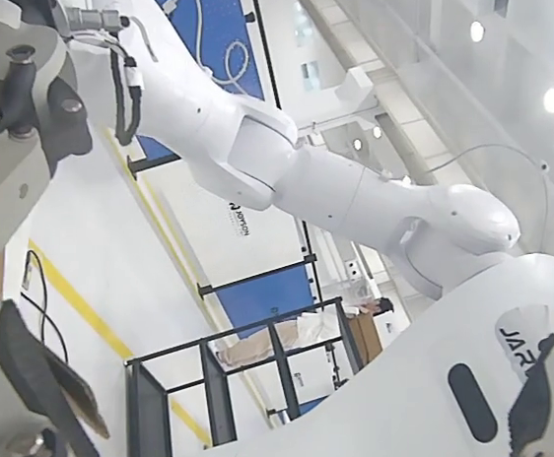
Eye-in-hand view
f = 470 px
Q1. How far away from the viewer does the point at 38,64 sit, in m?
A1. About 0.210 meters.

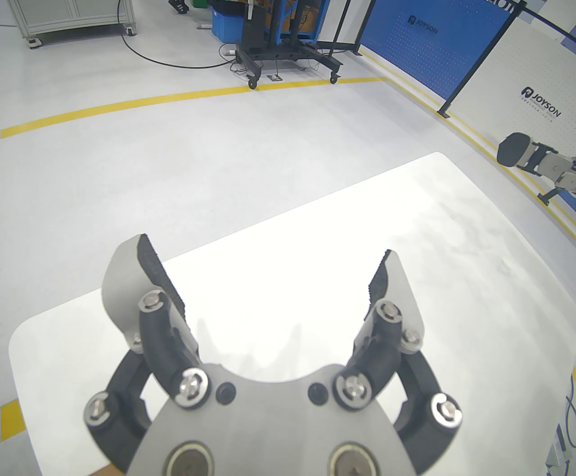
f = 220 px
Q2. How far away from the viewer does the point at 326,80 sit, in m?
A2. About 2.222 meters.

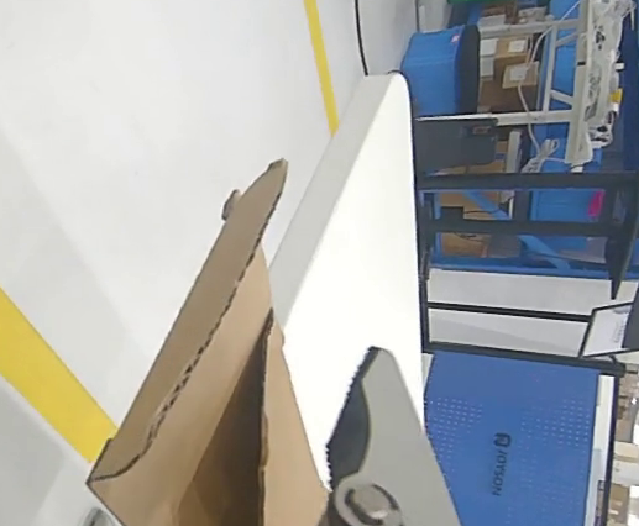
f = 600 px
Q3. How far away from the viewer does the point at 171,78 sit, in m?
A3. About 1.247 meters.

